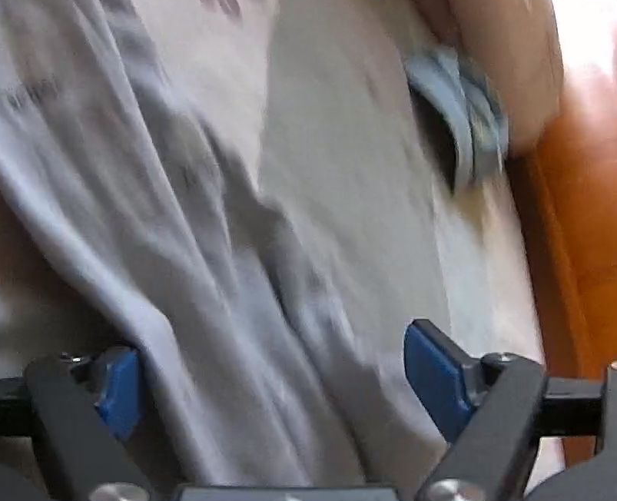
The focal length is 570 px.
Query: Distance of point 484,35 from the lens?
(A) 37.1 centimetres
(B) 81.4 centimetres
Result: (B)
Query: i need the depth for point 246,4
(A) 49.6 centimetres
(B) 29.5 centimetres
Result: (B)
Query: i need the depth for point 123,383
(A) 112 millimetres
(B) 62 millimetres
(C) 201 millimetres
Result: (A)
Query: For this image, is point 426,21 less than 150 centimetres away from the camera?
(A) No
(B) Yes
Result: (B)
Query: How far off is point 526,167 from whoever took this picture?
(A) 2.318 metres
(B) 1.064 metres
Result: (B)
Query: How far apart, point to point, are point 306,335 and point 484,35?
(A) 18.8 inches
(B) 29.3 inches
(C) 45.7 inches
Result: (B)
